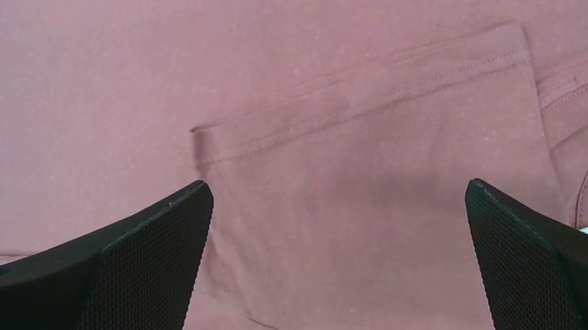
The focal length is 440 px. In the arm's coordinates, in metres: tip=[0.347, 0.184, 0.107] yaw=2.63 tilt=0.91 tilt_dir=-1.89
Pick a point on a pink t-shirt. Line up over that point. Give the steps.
Pink t-shirt: pixel (336, 41)
Where the gripper would land: (383, 171)
Gap right in the image ≈ -0.025 m
Gap up in the image ≈ 0.071 m
Image right, in the arm's axes = (cos(yaw), sin(yaw)) = (cos(2.63), sin(2.63)) = (-0.872, 0.490)
Image up, in the arm's axes = (-sin(yaw), cos(yaw)) = (-0.490, -0.872)
Move = gap right × image right + gap up × image up = -0.025 × (-0.872, 0.490) + 0.071 × (-0.490, -0.872) = (-0.013, -0.074) m
Target = tip + move = (0.347, 0.184) + (-0.013, -0.074) = (0.334, 0.110) m
Distance to move = √((-0.013)² + (-0.074)²) = 0.075 m
Lined up already (within 0.02 m)? 0.075 ≥ 0.02, so no
